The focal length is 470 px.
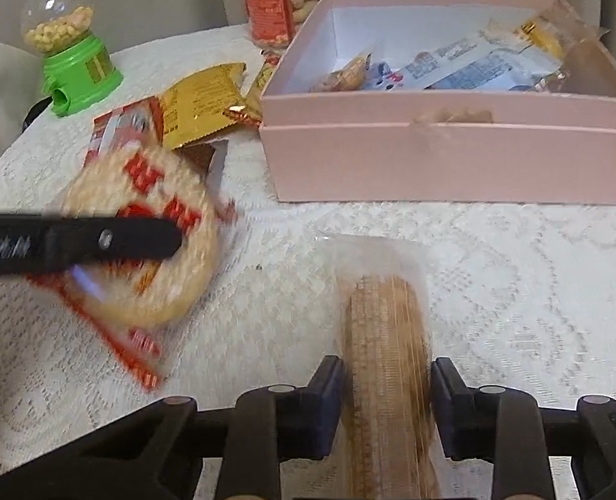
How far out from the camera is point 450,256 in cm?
22.6

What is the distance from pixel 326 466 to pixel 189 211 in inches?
4.61

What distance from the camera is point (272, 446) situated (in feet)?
0.247

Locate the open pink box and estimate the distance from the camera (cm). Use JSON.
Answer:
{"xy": [443, 150], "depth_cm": 22.8}

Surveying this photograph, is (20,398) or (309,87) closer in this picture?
(20,398)

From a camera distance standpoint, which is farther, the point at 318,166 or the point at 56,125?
the point at 56,125

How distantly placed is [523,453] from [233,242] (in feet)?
0.699

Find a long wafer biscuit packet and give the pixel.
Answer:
(385, 354)

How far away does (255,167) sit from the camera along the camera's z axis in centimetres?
30.9

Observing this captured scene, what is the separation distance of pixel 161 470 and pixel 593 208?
0.817 feet

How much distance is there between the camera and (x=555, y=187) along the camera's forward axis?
228 millimetres

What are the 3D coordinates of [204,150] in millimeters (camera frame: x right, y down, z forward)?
(-75, -70, 330)

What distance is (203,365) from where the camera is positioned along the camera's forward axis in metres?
0.209

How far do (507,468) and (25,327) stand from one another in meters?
0.272

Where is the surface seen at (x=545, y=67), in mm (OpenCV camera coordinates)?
(133, -106, 235)

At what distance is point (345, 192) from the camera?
0.261m

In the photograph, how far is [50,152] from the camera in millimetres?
399

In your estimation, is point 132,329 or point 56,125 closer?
point 132,329

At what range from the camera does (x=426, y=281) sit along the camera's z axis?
0.715ft
